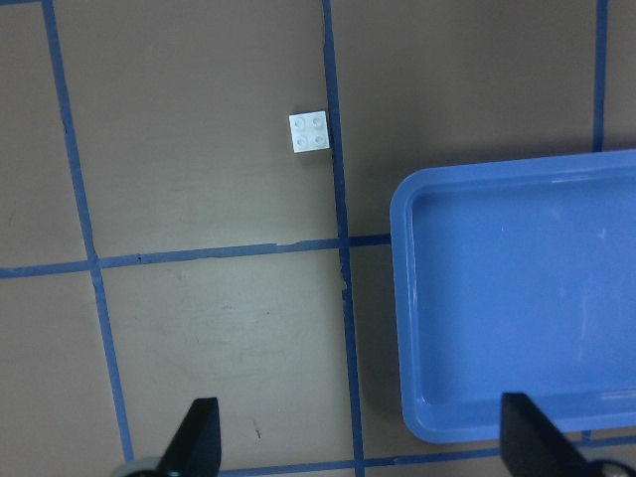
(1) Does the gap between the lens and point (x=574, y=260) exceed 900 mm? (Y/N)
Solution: N
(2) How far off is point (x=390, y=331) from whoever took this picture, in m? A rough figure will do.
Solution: 0.46 m
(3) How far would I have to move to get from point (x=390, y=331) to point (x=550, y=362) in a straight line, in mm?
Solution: 166 mm
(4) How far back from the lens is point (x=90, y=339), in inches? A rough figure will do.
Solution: 18 in
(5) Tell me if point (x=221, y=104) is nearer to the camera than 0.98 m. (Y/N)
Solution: Y
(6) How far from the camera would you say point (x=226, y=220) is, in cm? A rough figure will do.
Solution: 44 cm
